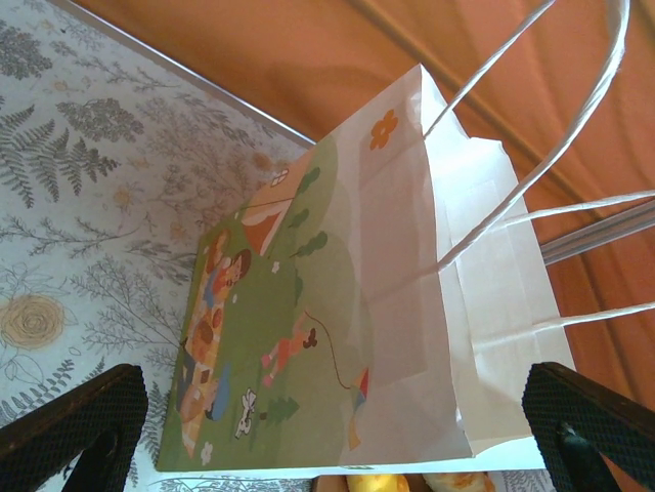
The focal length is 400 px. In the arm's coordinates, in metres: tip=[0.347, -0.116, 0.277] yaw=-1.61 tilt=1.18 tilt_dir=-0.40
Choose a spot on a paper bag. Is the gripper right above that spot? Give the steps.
Paper bag: pixel (331, 358)
Where the gripper would land: (75, 462)
Gap right in the image ≈ 0.061 m
Gap up in the image ≈ 0.036 m
Image right, in the arm's axes = (cos(yaw), sin(yaw)) = (cos(-1.61), sin(-1.61)) = (-0.039, -0.999)
Image up, in the arm's axes = (-sin(yaw), cos(yaw)) = (0.999, -0.039)
Move = gap right * image right + gap up * image up = 0.061 * (-0.039, -0.999) + 0.036 * (0.999, -0.039) = (0.034, -0.062) m
New position = tip + move = (0.347, -0.116) + (0.034, -0.062) = (0.381, -0.178) m
Distance to move = sqrt(0.034^2 + (-0.062)^2) = 0.071 m
Lined up (within 0.02 m)? 0.071 >= 0.02, so no
